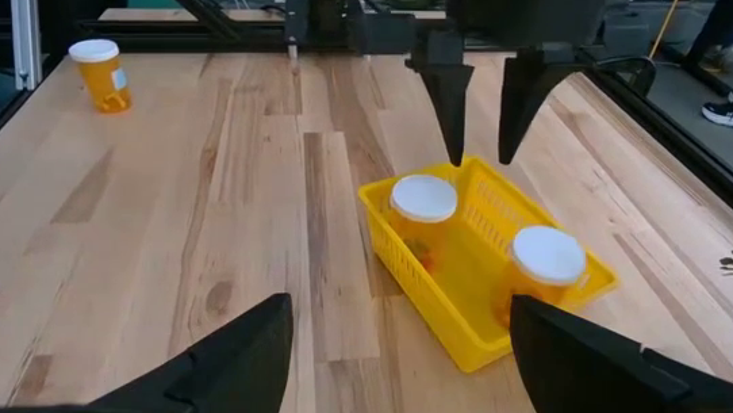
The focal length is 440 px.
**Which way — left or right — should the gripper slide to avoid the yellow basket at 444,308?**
left

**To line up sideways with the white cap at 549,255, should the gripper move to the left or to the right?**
right

